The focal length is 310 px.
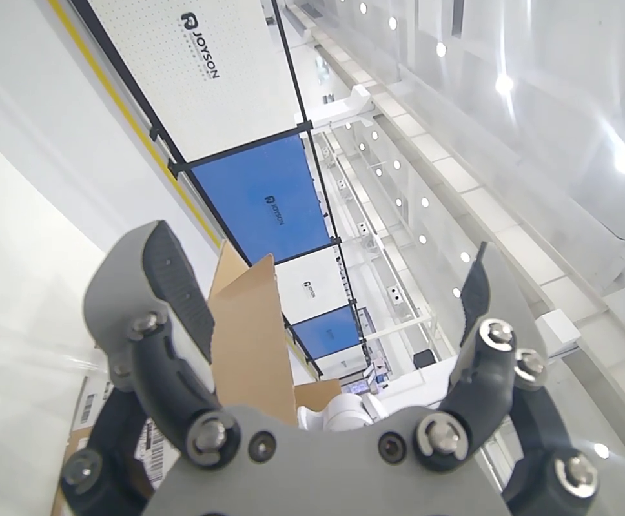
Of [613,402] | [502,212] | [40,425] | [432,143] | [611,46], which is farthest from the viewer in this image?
[432,143]

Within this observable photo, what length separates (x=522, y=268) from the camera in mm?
7490

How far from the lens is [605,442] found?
6431mm

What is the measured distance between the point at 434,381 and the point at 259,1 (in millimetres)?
7964

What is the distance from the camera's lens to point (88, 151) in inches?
60.34

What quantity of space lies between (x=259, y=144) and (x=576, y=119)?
758.8 centimetres

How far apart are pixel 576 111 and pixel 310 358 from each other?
7.695m

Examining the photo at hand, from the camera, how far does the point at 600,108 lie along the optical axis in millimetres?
5551

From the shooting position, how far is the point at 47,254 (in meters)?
0.388

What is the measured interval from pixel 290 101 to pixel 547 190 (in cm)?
800.5

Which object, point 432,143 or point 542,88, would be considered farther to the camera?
point 432,143

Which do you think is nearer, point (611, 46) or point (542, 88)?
point (611, 46)

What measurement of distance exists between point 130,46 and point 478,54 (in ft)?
30.293

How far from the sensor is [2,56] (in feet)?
3.659

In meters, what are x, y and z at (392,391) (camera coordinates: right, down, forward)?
(1.911, 3.177, 7.536)

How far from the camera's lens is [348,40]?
1158.2cm

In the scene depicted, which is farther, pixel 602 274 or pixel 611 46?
pixel 602 274

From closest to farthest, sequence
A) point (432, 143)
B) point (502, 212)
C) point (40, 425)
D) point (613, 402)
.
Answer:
point (40, 425), point (613, 402), point (502, 212), point (432, 143)

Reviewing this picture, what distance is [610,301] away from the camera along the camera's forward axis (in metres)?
6.704

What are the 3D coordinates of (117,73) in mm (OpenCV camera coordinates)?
(-1334, -1253, 1990)

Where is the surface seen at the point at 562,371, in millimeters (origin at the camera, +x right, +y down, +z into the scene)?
(6286, 2899, 7460)

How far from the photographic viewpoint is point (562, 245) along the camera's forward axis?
24.528ft

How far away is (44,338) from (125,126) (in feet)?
6.742
